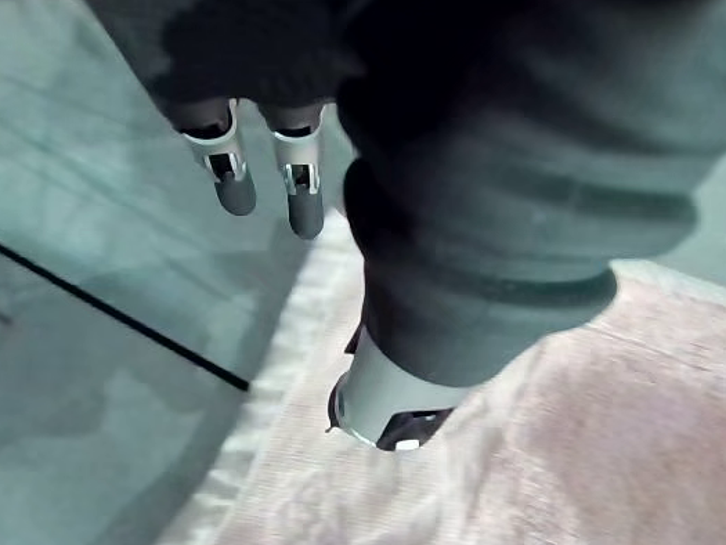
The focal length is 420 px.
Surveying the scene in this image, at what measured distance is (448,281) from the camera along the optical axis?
6.8 cm

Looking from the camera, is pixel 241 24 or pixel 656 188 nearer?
pixel 656 188

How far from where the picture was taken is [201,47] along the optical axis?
0.090m

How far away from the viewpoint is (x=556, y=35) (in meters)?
0.047

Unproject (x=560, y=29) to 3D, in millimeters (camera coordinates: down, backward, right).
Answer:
(-26, -46, 21)

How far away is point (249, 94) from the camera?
0.088 m

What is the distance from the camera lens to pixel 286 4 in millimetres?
69

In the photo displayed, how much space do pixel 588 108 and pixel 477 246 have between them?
2.2cm

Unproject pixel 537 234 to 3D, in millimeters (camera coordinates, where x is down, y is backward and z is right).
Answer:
(-5, -60, 25)

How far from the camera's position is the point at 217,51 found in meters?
0.087

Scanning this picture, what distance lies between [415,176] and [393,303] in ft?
0.081

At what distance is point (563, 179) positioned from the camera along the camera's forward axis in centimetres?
5.5

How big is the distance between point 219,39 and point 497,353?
8.2 cm

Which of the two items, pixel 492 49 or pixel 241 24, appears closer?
pixel 492 49

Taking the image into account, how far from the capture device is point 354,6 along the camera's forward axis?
6.0 cm

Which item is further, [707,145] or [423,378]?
[423,378]

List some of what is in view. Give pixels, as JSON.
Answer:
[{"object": "towel", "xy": [570, 493]}]
